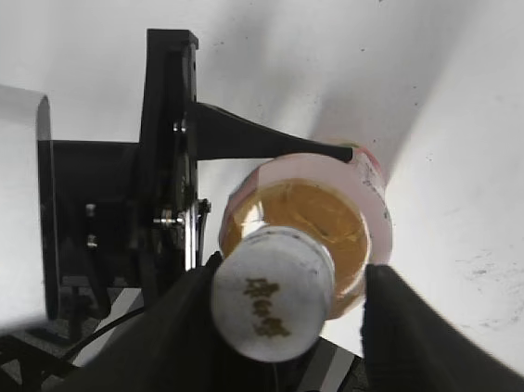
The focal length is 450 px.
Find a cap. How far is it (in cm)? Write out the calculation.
Pixel: (274, 284)
Opposite edges: (244, 355), (300, 232)
Size in the image = √((300 - 244)² + (355 - 232)²) = 135 px
Actual size ≈ 3.3 cm
Depth = focal length × actual size / size in the image = 450 × 3.3 / 135 = 11.0 cm
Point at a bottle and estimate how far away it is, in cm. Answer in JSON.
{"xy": [307, 221], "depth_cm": 14.4}
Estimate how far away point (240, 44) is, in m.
0.312
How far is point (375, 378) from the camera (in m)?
0.091
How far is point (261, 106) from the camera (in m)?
0.319
